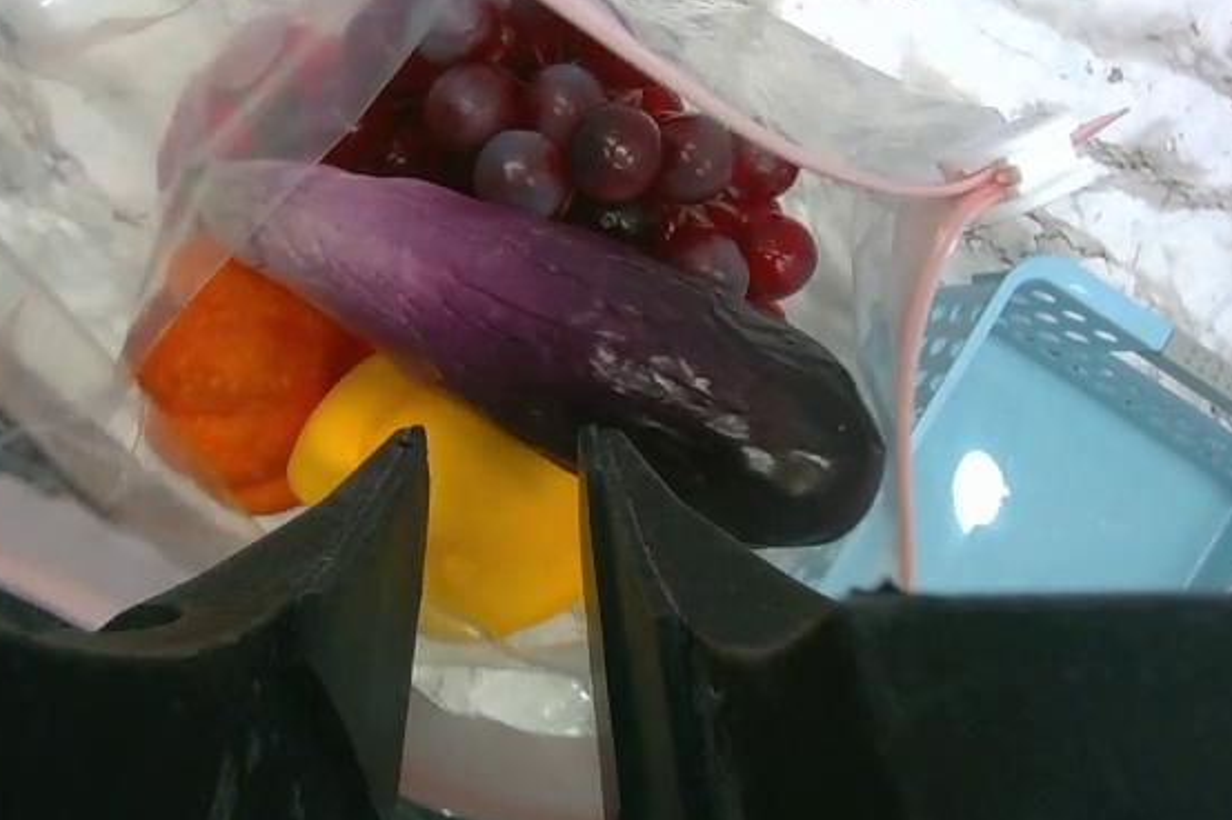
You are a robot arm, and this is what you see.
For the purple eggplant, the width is 1.6 inches.
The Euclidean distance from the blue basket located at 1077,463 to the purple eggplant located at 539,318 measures 13.9 inches.
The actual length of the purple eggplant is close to 6.0 inches.
